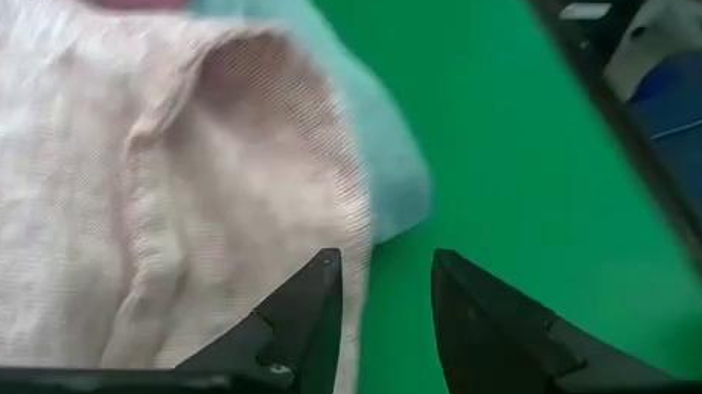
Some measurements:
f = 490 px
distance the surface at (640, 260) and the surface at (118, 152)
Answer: around 17.9 centimetres
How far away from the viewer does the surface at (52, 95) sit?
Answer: around 11.5 centimetres
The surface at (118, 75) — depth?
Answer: around 11.4 centimetres
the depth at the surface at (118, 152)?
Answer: around 11.4 centimetres
